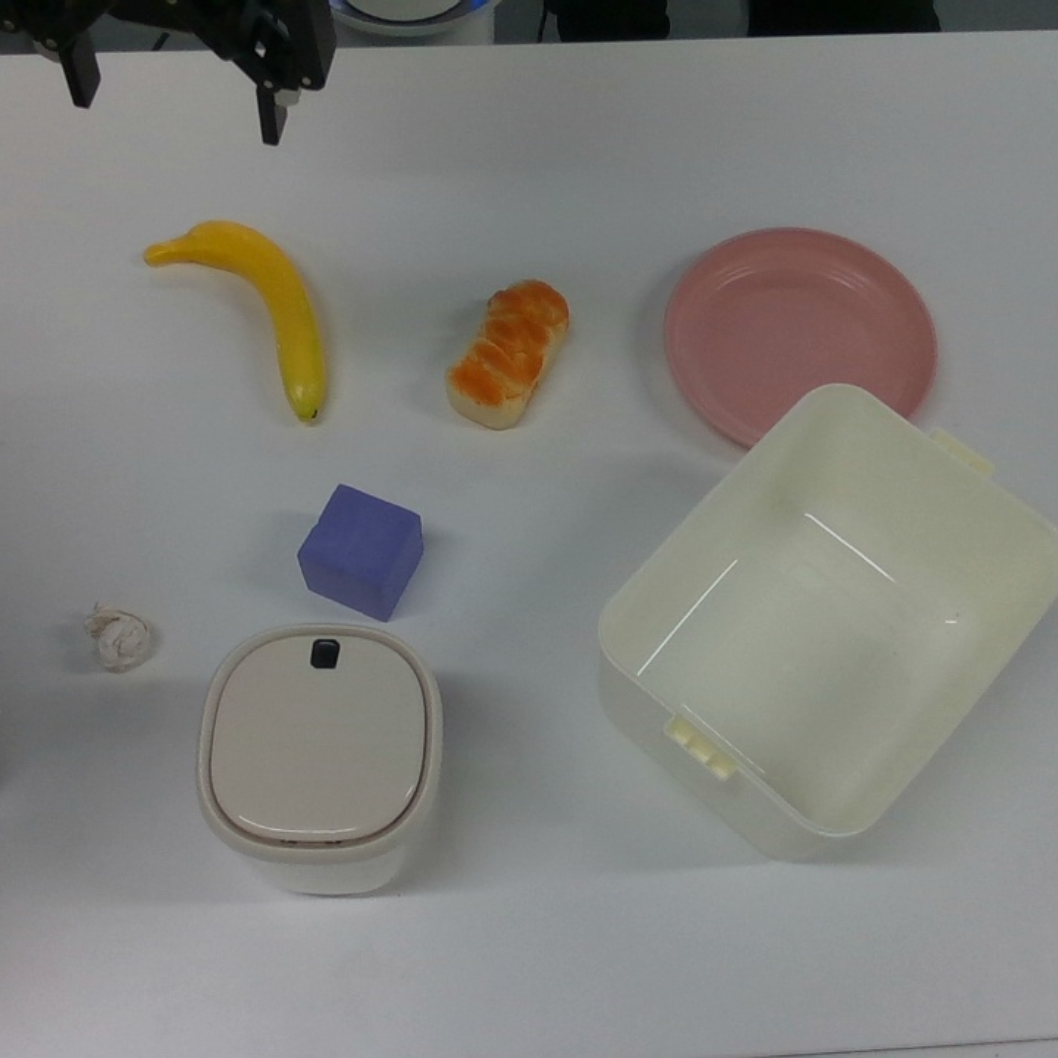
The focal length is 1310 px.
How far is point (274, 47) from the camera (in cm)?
59.7
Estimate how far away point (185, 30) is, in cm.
57.7
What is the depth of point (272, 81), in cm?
59.4
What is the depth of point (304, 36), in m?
0.57
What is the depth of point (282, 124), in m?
0.63
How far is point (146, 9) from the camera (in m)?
0.57
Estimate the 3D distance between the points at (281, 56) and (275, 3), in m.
0.04
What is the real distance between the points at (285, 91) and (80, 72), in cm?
9.9
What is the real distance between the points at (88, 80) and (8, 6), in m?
0.05
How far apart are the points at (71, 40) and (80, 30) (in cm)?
1.6
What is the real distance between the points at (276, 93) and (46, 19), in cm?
10.6
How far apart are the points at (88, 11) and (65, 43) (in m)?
0.03
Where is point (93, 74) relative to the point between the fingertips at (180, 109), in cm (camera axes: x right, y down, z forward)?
-4.0, -1.5, -0.7
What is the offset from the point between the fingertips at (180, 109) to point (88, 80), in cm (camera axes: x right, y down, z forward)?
-4.1, -1.1, -1.1
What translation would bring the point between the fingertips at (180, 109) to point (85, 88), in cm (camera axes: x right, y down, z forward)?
-4.2, -0.6, -1.1
